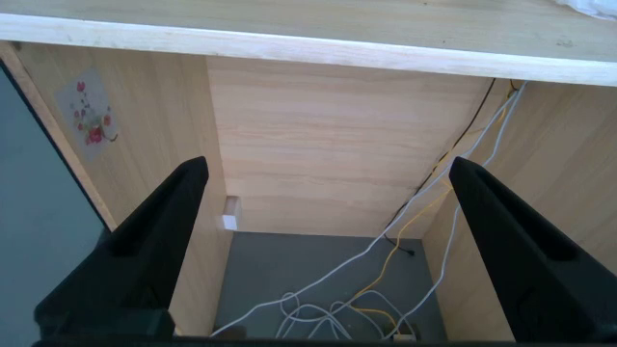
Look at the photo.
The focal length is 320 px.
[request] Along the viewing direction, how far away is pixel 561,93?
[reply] around 63cm
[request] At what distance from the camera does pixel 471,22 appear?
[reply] around 26cm
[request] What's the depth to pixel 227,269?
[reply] around 108cm
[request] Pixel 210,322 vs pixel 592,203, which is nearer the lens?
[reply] pixel 592,203
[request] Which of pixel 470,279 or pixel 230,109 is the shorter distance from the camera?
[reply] pixel 230,109
